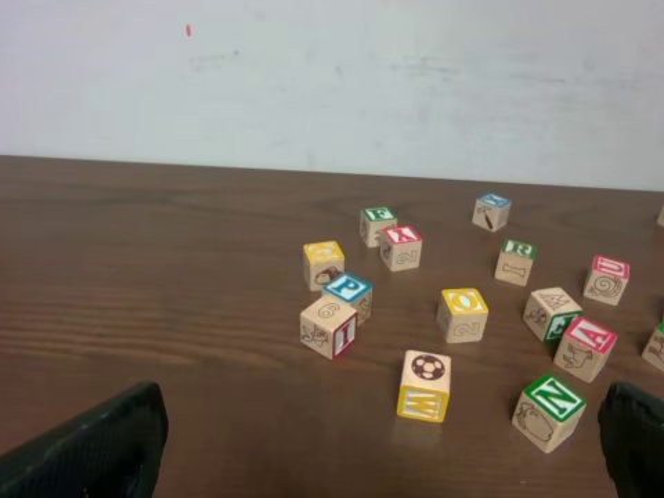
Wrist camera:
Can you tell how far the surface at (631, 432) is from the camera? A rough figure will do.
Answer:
7 cm
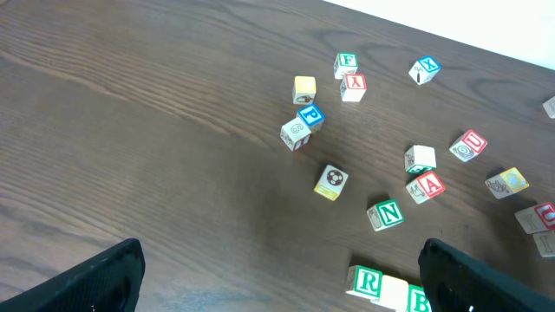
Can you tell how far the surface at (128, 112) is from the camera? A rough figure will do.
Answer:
41 cm
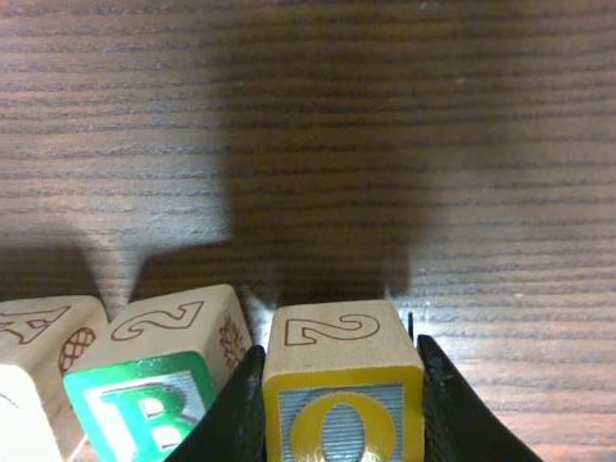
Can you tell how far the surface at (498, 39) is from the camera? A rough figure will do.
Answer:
9 cm
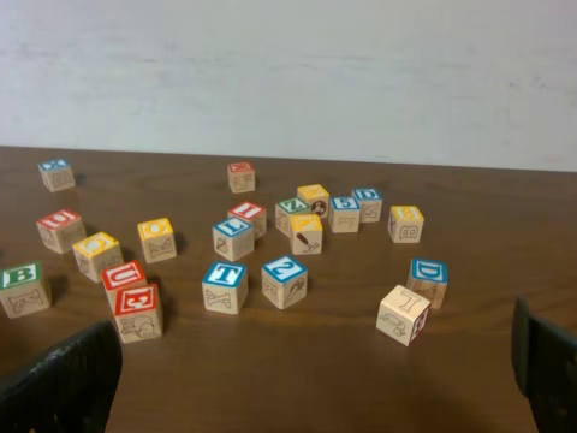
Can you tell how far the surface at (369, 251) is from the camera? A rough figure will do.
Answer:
41 cm
